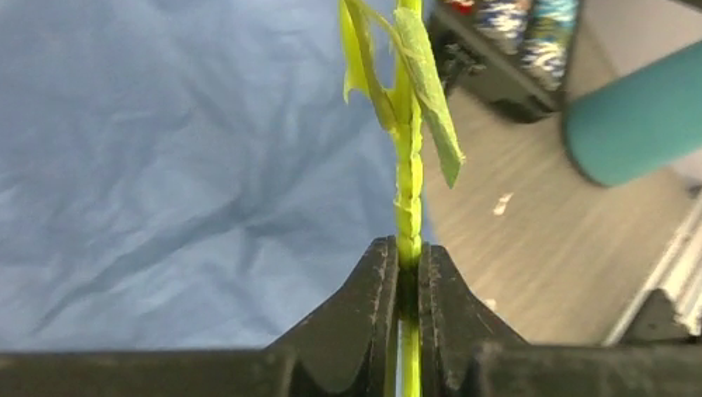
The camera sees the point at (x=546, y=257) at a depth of 0.52 m.
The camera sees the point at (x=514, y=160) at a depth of 0.53 m.
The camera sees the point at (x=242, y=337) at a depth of 0.36 m.
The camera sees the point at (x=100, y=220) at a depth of 0.33 m.
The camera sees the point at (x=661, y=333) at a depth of 0.55 m.
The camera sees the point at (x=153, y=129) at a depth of 0.34 m.
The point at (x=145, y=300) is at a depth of 0.34 m.
